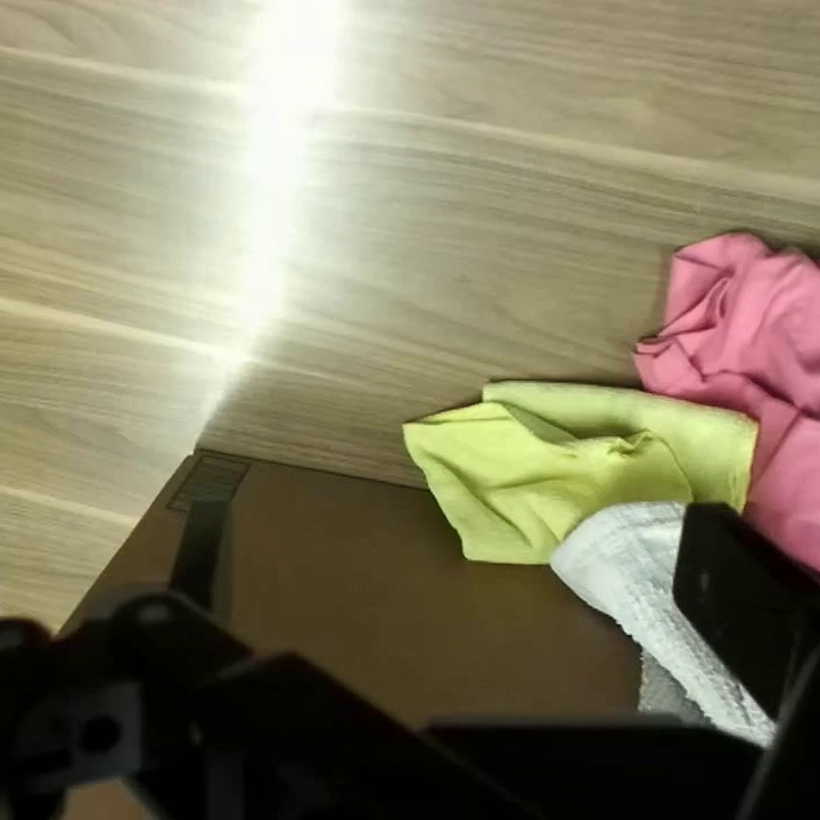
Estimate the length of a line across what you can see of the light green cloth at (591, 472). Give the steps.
True span ≈ 19.1 cm
Edges: (424, 472), (748, 472)
Apparent span = 748 - 424 = 324 px
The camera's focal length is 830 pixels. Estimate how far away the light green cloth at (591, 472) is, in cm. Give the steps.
Depth = focal length * true span / apparent span = 830 * 19.1 / 324 = 48.9 cm
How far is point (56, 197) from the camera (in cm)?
56.1
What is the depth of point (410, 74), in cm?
47.9
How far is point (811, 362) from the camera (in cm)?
46.6
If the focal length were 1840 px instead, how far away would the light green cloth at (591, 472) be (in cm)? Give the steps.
Depth = focal length * true span / apparent span = 1840 * 19.1 / 324 = 108.5 cm
